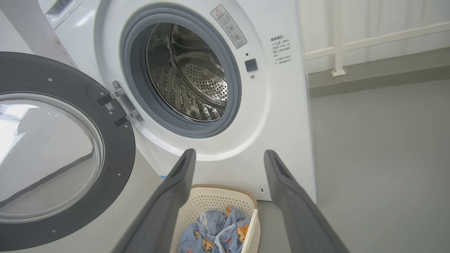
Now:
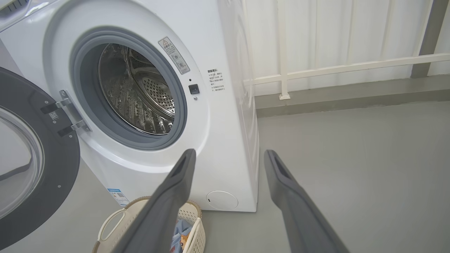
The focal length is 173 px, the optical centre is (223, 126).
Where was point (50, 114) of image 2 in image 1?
[106, 105]
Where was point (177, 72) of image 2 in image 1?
[232, 47]
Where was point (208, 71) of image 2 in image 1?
[271, 40]
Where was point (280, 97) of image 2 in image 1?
[333, 73]
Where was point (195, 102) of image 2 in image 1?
[252, 80]
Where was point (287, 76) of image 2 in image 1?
[341, 49]
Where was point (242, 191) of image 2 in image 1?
[304, 181]
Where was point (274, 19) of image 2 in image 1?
out of view
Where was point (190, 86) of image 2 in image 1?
[246, 62]
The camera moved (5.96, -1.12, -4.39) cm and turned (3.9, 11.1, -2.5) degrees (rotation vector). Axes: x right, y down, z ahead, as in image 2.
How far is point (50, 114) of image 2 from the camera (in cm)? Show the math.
Match in image 1: (106, 105)
Lens distortion: too large to triangulate
Depth by eye ≈ 44.2 cm
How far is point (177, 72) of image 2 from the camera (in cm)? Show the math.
Match in image 1: (232, 47)
Lens distortion: small
With the camera's turn undone = (232, 47) rotated by (-3.9, -11.1, 2.5) degrees = (202, 60)
Parallax in x = 202 − 177 = 25 px
Pixels from centre = 202 − 223 = -21 px
Depth = (focal length × move right − pixels from centre × move ahead) / parallax = (173 × 5.96 − (-21) × (-4.39)) / 25 = (1031.08 − 92.19) / 25 = 938.89 / 25 = 37.6 cm
